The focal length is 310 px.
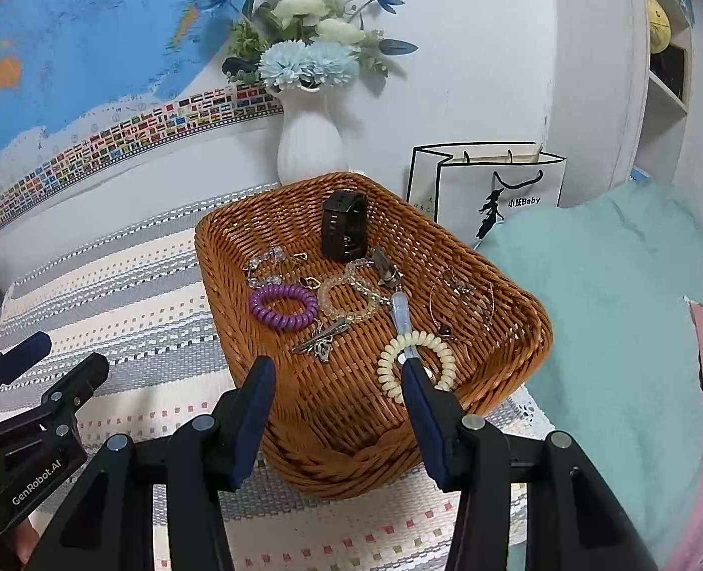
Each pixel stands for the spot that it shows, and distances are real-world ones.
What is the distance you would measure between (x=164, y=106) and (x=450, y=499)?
0.54m

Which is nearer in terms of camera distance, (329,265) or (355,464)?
(355,464)

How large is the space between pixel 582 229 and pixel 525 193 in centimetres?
21.3

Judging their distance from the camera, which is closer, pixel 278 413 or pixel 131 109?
pixel 278 413

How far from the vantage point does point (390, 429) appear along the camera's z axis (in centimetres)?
18.1

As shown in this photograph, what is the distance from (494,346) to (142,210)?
0.51m

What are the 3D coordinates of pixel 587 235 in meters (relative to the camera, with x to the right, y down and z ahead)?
(0.312, -0.066, 0.315)

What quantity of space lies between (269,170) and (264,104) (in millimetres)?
108

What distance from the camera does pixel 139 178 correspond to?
372mm

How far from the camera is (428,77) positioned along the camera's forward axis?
419 millimetres

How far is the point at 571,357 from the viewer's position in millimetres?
218

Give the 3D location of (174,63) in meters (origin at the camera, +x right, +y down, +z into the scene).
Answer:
(-0.239, -0.306, 0.287)

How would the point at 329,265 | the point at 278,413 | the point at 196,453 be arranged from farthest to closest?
1. the point at 329,265
2. the point at 278,413
3. the point at 196,453

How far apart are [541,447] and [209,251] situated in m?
0.26

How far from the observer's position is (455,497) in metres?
0.15

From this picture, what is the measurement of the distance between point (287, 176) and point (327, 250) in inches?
5.62

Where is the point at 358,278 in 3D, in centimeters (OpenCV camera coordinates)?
(0.6, -0.6, 26.7)

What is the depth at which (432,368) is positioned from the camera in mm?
208

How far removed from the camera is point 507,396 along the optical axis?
0.469 feet

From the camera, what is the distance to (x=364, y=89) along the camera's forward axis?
40.8 cm

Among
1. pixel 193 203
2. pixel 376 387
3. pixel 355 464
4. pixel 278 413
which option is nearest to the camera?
pixel 355 464

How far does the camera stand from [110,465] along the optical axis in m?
0.05

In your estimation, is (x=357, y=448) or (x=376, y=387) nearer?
(x=357, y=448)
